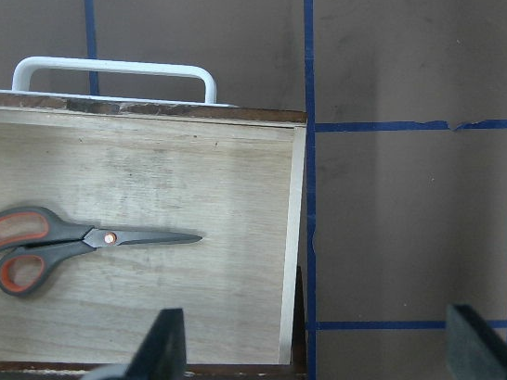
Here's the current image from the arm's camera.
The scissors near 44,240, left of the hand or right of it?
left
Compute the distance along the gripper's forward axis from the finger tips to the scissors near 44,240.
20.8 centimeters
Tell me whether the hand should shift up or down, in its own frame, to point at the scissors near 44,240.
down
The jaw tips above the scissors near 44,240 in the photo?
no
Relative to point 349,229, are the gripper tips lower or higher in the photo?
lower
